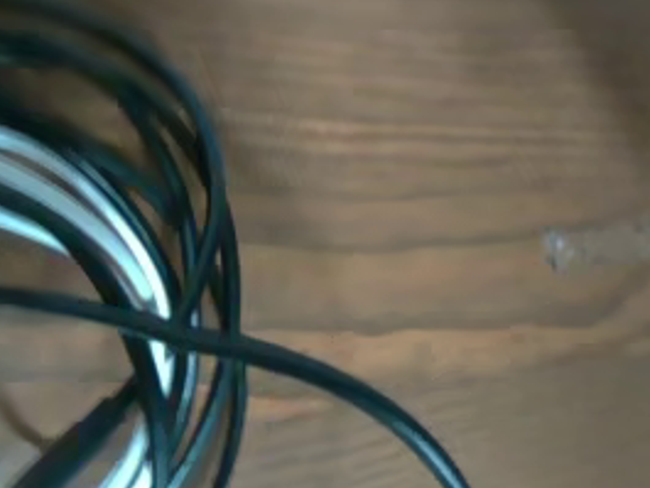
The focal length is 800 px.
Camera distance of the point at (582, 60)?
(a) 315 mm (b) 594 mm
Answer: a
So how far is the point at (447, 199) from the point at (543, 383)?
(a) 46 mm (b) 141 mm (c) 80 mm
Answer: c
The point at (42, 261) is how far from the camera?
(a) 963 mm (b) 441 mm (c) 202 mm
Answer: c
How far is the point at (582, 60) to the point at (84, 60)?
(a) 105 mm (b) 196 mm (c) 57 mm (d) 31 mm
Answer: b
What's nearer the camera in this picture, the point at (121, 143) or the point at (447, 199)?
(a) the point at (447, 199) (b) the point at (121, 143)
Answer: b
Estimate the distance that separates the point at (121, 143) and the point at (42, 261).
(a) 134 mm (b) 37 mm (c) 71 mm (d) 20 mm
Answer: b
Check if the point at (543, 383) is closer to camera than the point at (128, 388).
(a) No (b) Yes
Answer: a
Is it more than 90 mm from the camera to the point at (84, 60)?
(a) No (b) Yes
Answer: b
